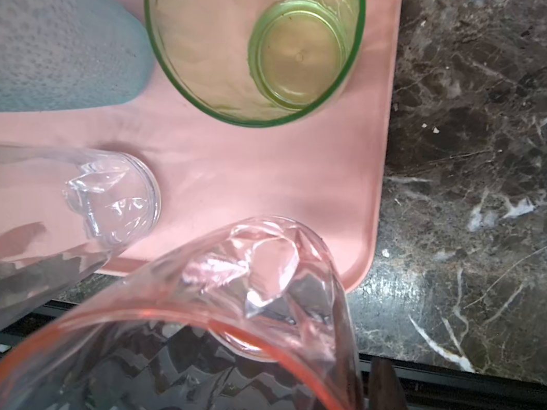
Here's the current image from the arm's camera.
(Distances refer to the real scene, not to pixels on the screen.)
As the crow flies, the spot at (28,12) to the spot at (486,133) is 22.9 cm.
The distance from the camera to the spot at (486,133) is 19.4 cm.
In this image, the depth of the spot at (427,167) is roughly 20.8 cm.
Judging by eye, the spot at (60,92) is 18.9 cm from the camera.
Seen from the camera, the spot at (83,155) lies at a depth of 24.5 cm.
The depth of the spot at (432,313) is 22.3 cm.
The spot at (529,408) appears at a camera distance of 21.2 cm.
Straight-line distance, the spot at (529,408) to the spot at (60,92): 32.5 cm.
